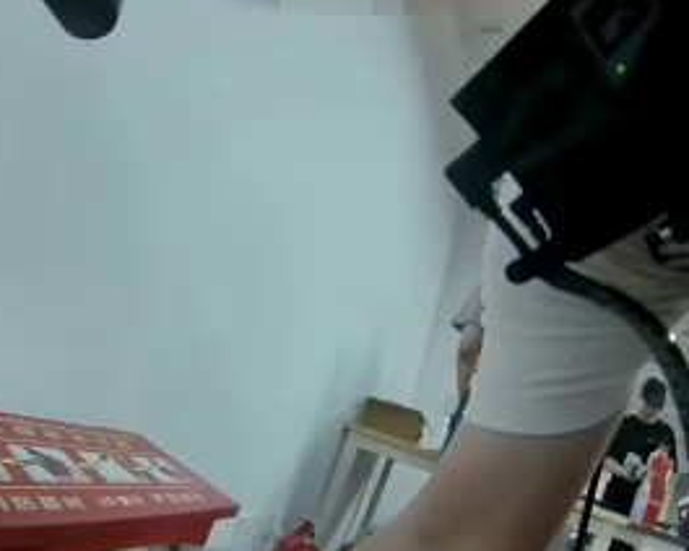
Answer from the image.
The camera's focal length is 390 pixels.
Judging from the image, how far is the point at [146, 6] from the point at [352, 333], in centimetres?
Approximately 94.5 centimetres.
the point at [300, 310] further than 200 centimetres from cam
No.
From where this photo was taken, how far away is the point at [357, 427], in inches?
Approximately 51.5 inches.
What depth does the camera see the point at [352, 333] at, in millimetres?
Approximately 1175 millimetres.
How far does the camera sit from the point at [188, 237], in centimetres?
Approximately 52.4 centimetres.
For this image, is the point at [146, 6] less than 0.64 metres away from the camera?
Yes.
